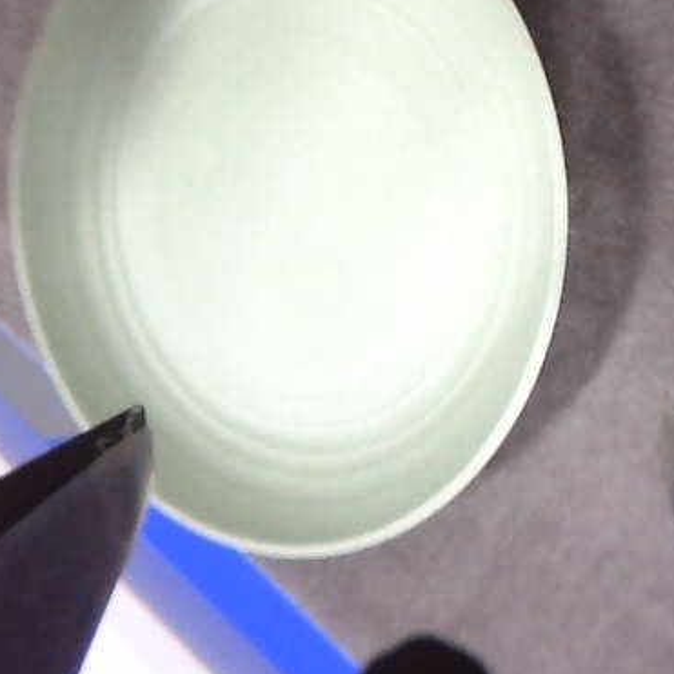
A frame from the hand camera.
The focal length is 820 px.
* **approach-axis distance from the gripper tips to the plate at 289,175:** 130 millimetres
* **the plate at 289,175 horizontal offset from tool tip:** Left 37 millimetres
